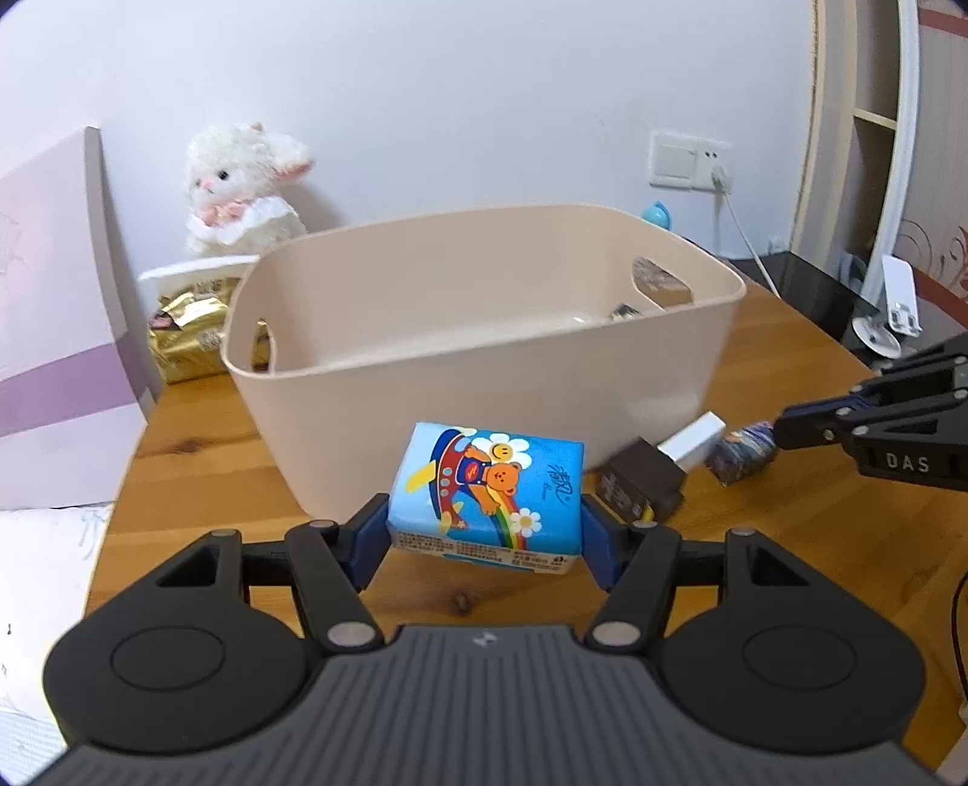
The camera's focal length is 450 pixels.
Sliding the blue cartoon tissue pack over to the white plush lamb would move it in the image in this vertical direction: up.
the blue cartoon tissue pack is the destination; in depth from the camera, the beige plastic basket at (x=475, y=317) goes closer
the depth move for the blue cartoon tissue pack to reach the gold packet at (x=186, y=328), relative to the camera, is farther
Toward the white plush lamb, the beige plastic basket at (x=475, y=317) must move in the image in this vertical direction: up.
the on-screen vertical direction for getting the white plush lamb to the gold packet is down
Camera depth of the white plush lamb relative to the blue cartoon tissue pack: farther.
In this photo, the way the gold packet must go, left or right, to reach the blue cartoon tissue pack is right.
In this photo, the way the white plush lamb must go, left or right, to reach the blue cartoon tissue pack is right.
